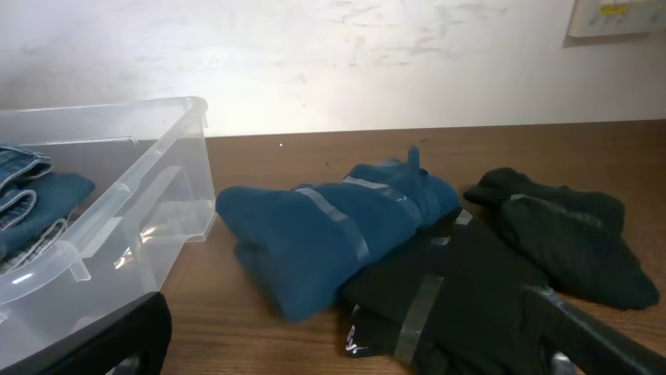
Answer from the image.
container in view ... Yes.
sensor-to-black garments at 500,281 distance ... 23.7cm.
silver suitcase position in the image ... Not in the image.
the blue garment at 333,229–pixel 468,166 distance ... 29.6cm.
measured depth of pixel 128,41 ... 55.6cm.
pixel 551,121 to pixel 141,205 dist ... 63.6cm.
